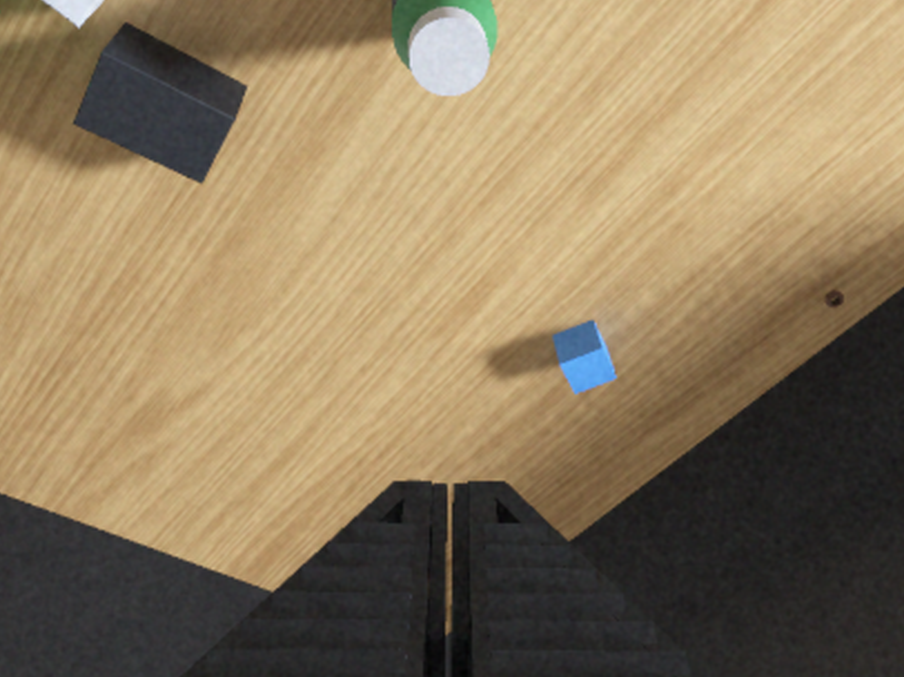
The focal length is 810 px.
**Is the block near (584, 357) beyond where the jaws end up after a 480 millimetres advance along their pointing direction? Return a boolean.**
False

**How much do the fingers need to go left or right to get in line with the block near (584, 357)? Answer in mm. Roughly is fine. Say it as you would aloud.**
Right: seventy-six millimetres

**Is the box near (159, 103) found on the right side of the jaws from the camera's view? Return a boolean.**
False

**The distance from the gripper fingertips to the bottle is what? Answer in mm. Roughly is fine. Say it as you would aloud.**
Two hundred twenty-nine millimetres

**Where does point (110, 21) sit, left or right, with respect to the gripper?**
Left

**How far apart are the jaw tips and point (666, 252)? Answer in mm. Roughly is fine. Say it as you would aloud.**
Three hundred ninety-five millimetres

